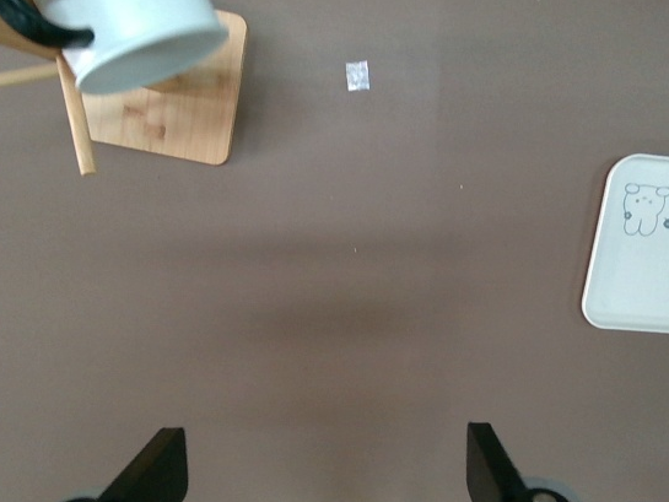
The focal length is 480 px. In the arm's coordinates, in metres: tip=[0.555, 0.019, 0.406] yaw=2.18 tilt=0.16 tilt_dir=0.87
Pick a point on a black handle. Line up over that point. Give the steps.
Black handle: at (52, 38)
Going straight down, the gripper lands at: (335, 225)
Offset right in the picture ≈ -0.132 m
Offset up in the picture ≈ 0.151 m
Picture right, in the arm's axes = (cos(yaw), sin(yaw)) = (cos(2.18), sin(2.18)) = (-0.572, 0.820)
Picture up, in the arm's axes = (-sin(yaw), cos(yaw)) = (-0.820, -0.572)
Move = offset right × picture right + offset up × picture up = -0.132 × (-0.572, 0.820) + 0.151 × (-0.820, -0.572) = (-0.048, -0.195) m
Target = tip + move = (0.555, 0.019) + (-0.048, -0.195) = (0.507, -0.176) m
Distance to move = √((-0.048)² + (-0.195)²) = 0.201 m
Lined up to begin with (within 0.02 m)? 0.201 ≥ 0.02, so no
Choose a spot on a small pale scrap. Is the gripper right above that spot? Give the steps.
Small pale scrap: at (357, 71)
Going straight down, the gripper lands at: (335, 225)
Offset right in the picture ≈ 0.029 m
Offset up in the picture ≈ 0.171 m
Picture right, in the arm's axes = (cos(yaw), sin(yaw)) = (cos(2.18), sin(2.18)) = (-0.572, 0.820)
Picture up, in the arm's axes = (-sin(yaw), cos(yaw)) = (-0.820, -0.572)
Move = offset right × picture right + offset up × picture up = 0.029 × (-0.572, 0.820) + 0.171 × (-0.820, -0.572) = (-0.157, -0.074) m
Target = tip + move = (0.555, 0.019) + (-0.157, -0.074) = (0.398, -0.055) m
Distance to move = √((-0.157)² + (-0.074)²) = 0.174 m
Lined up (within 0.02 m)? 0.174 ≥ 0.02, so no
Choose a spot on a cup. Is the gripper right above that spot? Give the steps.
Cup: at (147, 10)
Going straight down, the gripper lands at: (335, 225)
Offset right in the picture ≈ -0.090 m
Offset up in the picture ≈ 0.166 m
Picture right, in the arm's axes = (cos(yaw), sin(yaw)) = (cos(2.18), sin(2.18)) = (-0.572, 0.820)
Picture up, in the arm's axes = (-sin(yaw), cos(yaw)) = (-0.820, -0.572)
Move = offset right × picture right + offset up × picture up = -0.090 × (-0.572, 0.820) + 0.166 × (-0.820, -0.572) = (-0.085, -0.169) m
Target = tip + move = (0.555, 0.019) + (-0.085, -0.169) = (0.470, -0.150) m
Distance to move = √((-0.085)² + (-0.169)²) = 0.189 m
Lined up (within 0.02 m)? 0.189 ≥ 0.02, so no
